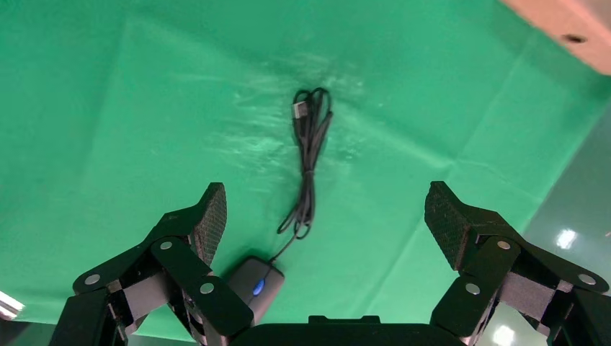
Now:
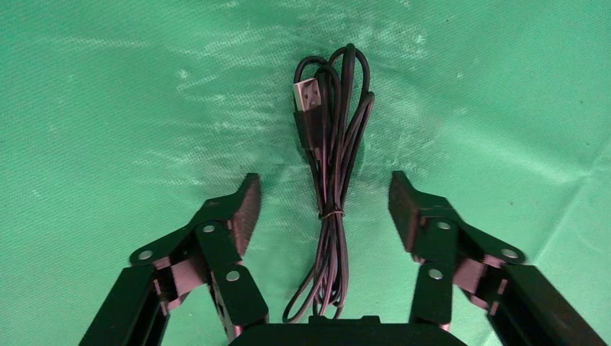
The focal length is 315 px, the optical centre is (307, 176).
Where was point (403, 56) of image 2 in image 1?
[350, 92]
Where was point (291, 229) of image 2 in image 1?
[284, 182]
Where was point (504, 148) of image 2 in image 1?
[405, 144]
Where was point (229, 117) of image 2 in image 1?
[257, 118]
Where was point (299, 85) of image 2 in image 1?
[295, 105]
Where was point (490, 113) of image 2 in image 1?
[397, 125]
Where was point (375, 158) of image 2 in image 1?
[332, 145]
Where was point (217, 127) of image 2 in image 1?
[251, 123]
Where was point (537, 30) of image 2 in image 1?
[422, 83]
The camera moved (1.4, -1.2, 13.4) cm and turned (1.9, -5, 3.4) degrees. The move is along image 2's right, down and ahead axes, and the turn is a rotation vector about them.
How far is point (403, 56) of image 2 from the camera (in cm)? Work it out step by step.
Match in image 1: (350, 92)
Lens distortion: small
With the camera's turn undone = (350, 92) rotated by (-1.9, 5, -3.4) degrees = (373, 99)
Parallax in y = 99 - 56 = 43 px
Pixels from centre = 99 - 176 = -77 px
Depth = (focal length · move down - pixels from centre · move ahead) / parallax = (315 · (-1.2) - (-77) · 13.4) / 43 = (-378 - (-1031.8)) / 43 = 653.8 / 43 = 15.2 cm
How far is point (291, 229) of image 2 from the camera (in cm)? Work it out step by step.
Match in image 1: (284, 182)
Lens distortion: small
With the camera's turn undone = (284, 182) rotated by (-1.9, 5, -3.4) degrees = (312, 193)
Parallax in y = 193 - 229 = -36 px
Pixels from centre = 193 - 176 = 17 px
Depth = (focal length · move down - pixels from centre · move ahead) / parallax = (315 · (-1.2) - 17 · 13.4) / (-36) = (-378 - 227.8) / (-36) = -605.8 / (-36) = 16.8 cm
